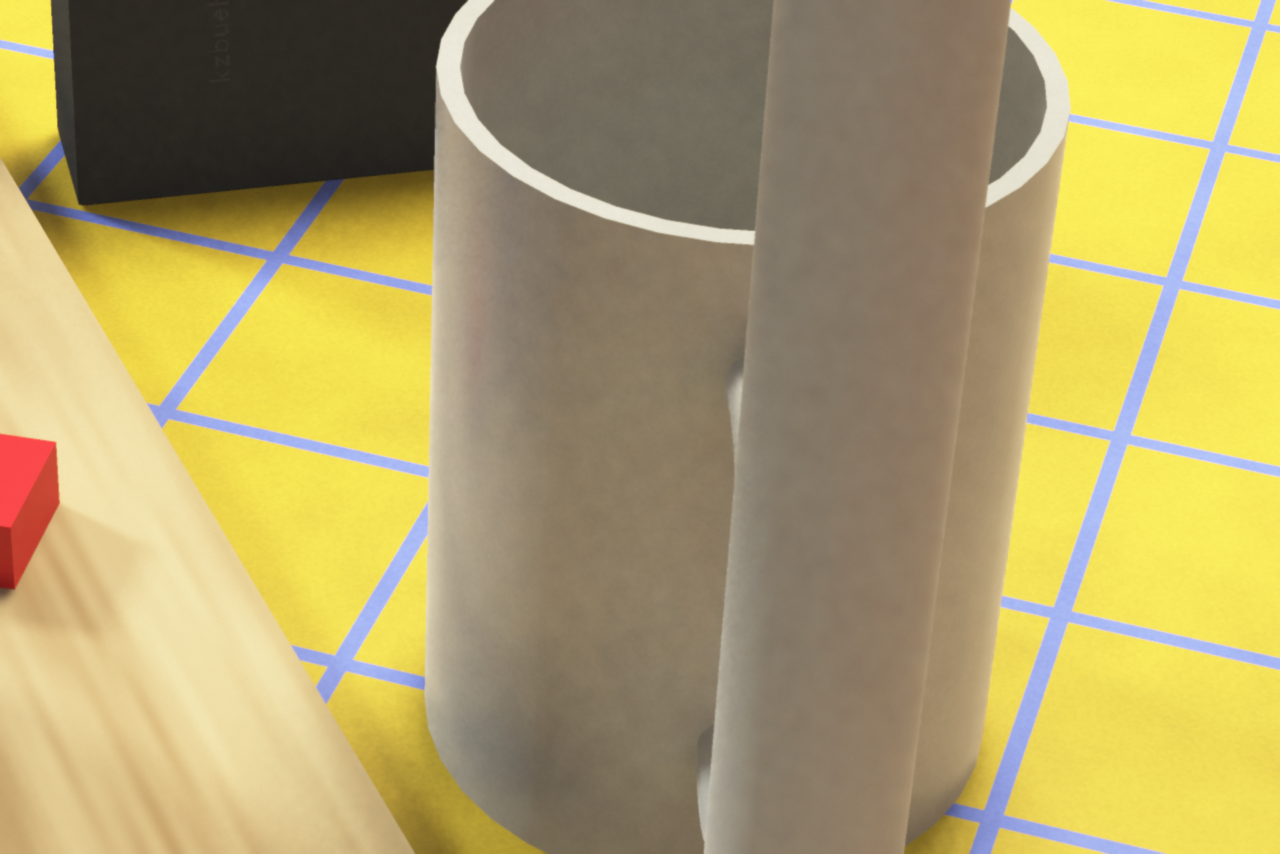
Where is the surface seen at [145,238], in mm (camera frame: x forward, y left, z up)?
(611, 86, 33)

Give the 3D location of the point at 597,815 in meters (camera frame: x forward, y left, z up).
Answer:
(0.481, 0.006, -0.053)

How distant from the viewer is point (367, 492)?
1.821 feet

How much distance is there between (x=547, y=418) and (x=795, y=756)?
12.8 centimetres

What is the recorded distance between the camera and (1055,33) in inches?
27.05

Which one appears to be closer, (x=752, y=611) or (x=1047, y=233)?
(x=752, y=611)

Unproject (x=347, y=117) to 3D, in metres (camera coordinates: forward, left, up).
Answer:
(0.622, 0.052, 0.055)

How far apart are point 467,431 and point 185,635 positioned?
6.4 cm

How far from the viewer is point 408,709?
1.683 feet

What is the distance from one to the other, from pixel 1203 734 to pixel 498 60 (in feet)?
0.476

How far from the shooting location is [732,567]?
0.323m

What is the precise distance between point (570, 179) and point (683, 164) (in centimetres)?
1.8

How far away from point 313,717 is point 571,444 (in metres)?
0.067

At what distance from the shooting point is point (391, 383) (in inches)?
22.82

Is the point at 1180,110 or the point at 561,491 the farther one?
the point at 1180,110

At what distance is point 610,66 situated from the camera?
1.621 feet

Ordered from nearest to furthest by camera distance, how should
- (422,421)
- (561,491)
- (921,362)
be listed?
(921,362)
(561,491)
(422,421)

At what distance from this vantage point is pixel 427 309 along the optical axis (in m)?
0.598

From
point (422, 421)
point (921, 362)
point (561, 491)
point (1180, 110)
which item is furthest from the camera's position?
point (1180, 110)

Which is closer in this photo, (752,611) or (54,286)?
(752,611)

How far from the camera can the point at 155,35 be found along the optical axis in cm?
60.2

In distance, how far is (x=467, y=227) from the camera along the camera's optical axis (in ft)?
1.467

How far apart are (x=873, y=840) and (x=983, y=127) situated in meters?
0.078
